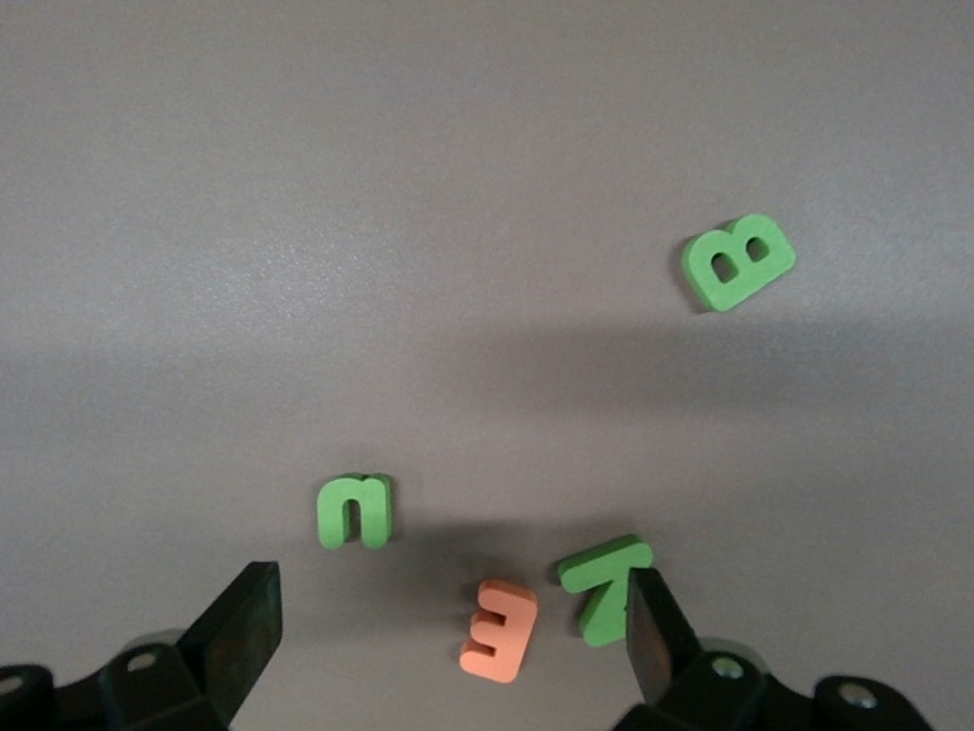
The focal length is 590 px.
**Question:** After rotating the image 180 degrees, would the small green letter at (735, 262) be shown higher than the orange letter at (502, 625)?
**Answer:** No

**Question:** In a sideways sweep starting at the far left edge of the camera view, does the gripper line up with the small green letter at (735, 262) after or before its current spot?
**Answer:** After

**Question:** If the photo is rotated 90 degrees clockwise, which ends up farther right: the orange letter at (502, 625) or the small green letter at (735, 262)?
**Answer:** The small green letter

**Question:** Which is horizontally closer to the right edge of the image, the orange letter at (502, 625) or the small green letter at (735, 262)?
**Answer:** The small green letter

